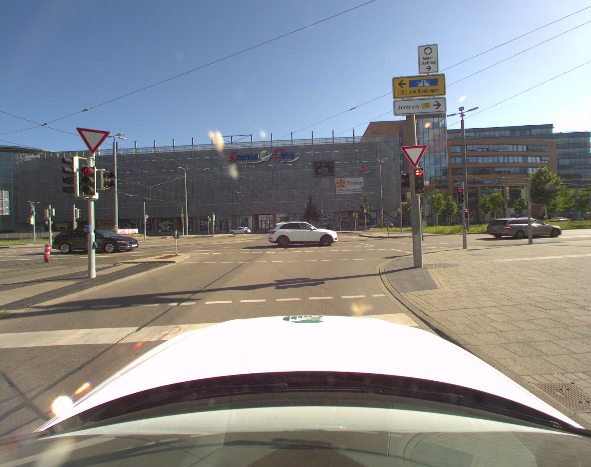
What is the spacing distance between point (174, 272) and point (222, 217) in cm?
5897

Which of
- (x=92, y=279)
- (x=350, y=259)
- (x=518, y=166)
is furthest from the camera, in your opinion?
(x=518, y=166)

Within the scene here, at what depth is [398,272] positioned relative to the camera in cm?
742

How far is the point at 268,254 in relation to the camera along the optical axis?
1218cm

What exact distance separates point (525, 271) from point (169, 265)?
11152 mm

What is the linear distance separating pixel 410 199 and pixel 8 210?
6074 centimetres

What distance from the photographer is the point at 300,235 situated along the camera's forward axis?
15.7 m

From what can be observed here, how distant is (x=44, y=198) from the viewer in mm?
68504

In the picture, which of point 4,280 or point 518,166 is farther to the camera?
point 518,166

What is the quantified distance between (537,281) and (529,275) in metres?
0.65

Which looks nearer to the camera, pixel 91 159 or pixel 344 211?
pixel 91 159

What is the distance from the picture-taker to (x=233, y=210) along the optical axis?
6375 cm

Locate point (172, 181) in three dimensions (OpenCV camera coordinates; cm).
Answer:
(-3700, -1531, 7301)

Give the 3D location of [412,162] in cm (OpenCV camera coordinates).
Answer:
(385, -230, 785)

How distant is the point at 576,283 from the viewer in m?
4.99

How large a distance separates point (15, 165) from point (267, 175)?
69.3 m

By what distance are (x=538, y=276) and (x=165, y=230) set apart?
72.5 m

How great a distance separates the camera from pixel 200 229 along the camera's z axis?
2558 inches

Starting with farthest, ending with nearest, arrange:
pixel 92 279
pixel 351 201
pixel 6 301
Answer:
pixel 351 201 > pixel 92 279 > pixel 6 301

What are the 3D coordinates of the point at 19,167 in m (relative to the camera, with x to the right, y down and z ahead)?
(-76.24, -18.08, 67.84)

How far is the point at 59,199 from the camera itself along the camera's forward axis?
6807 cm

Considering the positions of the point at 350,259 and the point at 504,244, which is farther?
the point at 504,244

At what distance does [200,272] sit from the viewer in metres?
7.92
